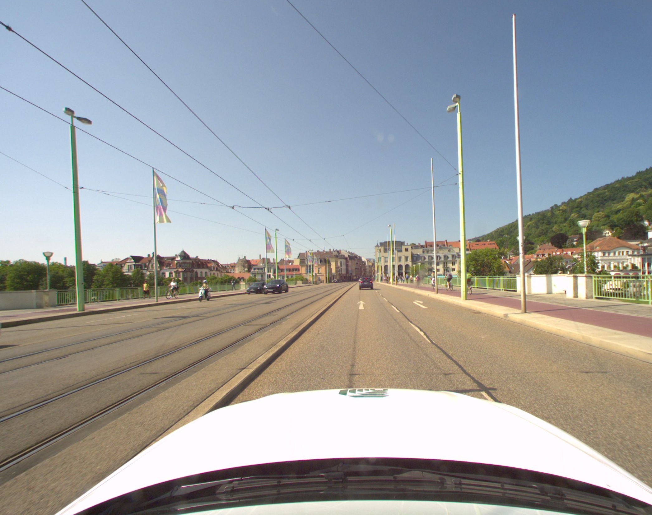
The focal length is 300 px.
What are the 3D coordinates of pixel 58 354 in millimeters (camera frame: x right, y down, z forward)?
(-5508, 2025, 6860)

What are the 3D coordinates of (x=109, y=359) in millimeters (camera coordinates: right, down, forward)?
(-4022, 1916, 6105)

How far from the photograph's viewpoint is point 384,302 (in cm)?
1731

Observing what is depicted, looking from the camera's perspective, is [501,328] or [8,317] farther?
[8,317]

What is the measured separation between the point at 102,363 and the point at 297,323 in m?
4.80

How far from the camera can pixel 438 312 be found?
39.3ft

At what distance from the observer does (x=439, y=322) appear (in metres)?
9.23

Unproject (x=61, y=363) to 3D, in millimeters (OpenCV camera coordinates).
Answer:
(-4730, 1918, 5952)

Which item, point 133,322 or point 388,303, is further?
point 388,303

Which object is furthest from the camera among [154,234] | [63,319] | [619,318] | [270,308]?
[154,234]

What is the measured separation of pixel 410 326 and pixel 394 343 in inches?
90.0

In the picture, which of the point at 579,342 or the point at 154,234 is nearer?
the point at 579,342

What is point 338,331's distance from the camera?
831 cm

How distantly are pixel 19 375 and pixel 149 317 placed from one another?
9.45 m

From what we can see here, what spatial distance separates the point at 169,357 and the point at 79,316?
1475 cm

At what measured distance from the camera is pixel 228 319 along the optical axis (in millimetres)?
11132

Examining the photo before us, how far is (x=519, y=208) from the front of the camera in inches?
375

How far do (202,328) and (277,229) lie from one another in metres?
48.4

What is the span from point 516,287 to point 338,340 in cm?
1655

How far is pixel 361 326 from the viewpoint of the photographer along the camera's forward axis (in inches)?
352

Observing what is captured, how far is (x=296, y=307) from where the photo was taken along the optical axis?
15.2m

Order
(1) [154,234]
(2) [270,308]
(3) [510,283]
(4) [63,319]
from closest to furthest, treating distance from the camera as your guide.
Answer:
(2) [270,308], (4) [63,319], (3) [510,283], (1) [154,234]

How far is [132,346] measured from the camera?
7.12 meters
